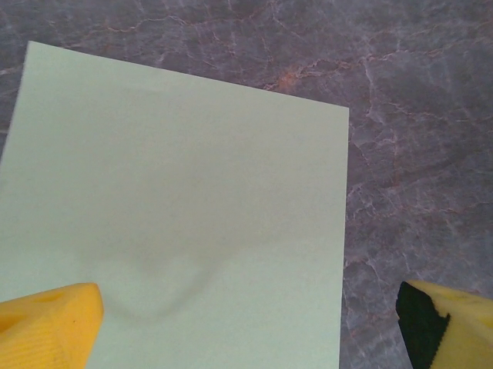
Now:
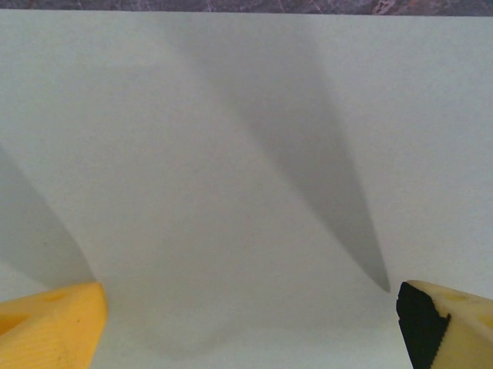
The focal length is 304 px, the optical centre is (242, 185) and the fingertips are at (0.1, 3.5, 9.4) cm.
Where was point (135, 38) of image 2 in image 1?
[151, 78]
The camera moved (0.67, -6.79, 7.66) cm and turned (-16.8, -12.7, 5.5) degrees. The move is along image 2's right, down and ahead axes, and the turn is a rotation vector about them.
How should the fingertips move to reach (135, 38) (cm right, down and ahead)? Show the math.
Same point in image 1: (151, 78)
Lens distortion: small
Without the rotation = (151, 78) rotated by (16.8, 12.7, -5.5) degrees = (197, -21)
Shift in x = 197 − 135 = 62 px
Pixels from centre = 197 − 242 = -45 px
Depth = (focal length × move right − pixels from centre × move ahead) / shift = (304 × 0.67 − (-45) × 7.66) / 62 = (203.68 − (-344.7)) / 62 = 548.38 / 62 = 8.8 cm
Right of the camera = (x − centre x) × depth / focal length = (135 − 242) × 8.8 / 304 = -3.1 cm
Down from the camera = (y − centre y) × depth / focal length = (38 − 185) × 8.8 / 304 = -4.3 cm
Offset = (right, down, depth) − fingertips = (-3.1, -4.3, 8.8) − (0.1, 3.5, 9.4) = (-3.2, -7.8, -0.6) cm
Between the fingers? no
